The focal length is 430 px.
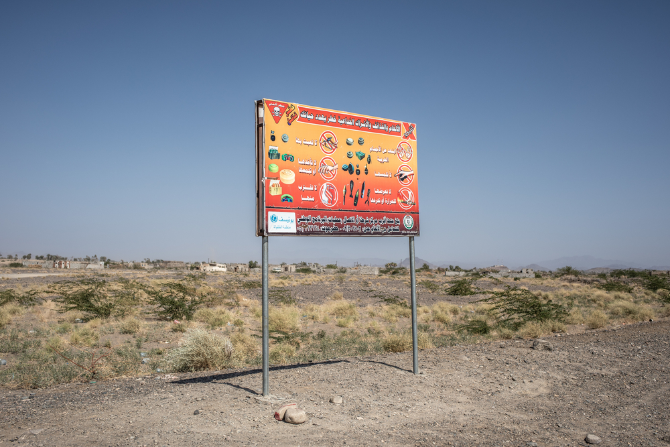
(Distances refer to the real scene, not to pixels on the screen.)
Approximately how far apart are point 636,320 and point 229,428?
61.1ft

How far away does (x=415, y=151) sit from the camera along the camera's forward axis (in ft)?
28.6

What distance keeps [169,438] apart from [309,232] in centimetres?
360

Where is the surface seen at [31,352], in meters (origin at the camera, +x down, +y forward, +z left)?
(3.70, 12.45, 8.74)

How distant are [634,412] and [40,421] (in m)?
8.20

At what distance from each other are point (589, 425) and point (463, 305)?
23.4 metres

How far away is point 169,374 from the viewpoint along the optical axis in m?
9.38

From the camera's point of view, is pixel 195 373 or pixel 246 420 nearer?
pixel 246 420

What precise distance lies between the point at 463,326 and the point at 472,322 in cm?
91

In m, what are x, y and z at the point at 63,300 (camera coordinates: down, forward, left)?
(4.09, 22.94, 14.41)

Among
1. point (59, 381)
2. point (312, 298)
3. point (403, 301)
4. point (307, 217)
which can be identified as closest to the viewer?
point (307, 217)

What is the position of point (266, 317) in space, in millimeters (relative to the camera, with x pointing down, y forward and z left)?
(1450, 6641, 1044)

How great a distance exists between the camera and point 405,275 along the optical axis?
72312 mm

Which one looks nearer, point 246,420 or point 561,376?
point 246,420

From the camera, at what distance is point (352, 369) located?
329 inches

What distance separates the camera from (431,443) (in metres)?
5.07

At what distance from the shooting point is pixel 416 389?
23.6 ft

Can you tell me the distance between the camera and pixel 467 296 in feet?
114

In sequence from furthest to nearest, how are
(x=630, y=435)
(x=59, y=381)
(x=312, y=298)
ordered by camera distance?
(x=312, y=298)
(x=59, y=381)
(x=630, y=435)

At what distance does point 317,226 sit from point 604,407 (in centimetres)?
521

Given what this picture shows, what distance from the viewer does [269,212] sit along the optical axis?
6.82 meters

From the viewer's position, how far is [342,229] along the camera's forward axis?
25.2 feet

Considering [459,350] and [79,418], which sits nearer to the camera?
[79,418]
